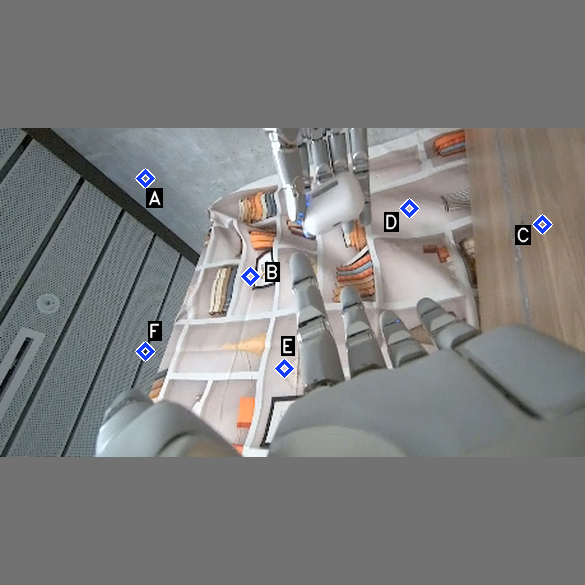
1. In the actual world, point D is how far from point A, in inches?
Around 48.5 inches
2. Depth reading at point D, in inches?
Around 29.9 inches
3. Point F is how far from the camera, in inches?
Around 62.1 inches
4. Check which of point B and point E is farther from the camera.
Point B
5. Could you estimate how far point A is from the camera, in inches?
Around 56.0 inches
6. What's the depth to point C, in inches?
Around 10.3 inches
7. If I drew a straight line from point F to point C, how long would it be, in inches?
Around 66.7 inches
